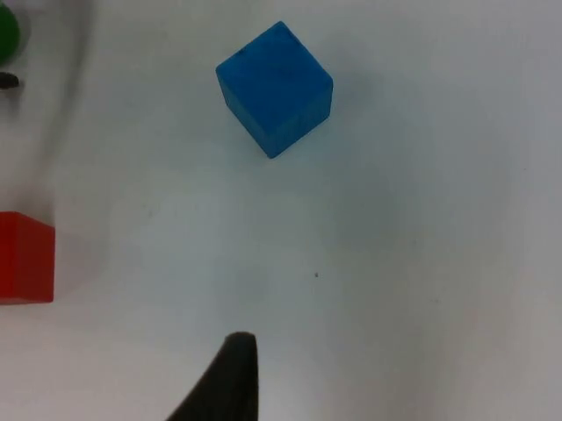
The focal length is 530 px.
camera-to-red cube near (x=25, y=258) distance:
30.2 cm.
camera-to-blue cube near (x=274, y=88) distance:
30.5 cm.
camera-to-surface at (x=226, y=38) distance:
37.2 cm.
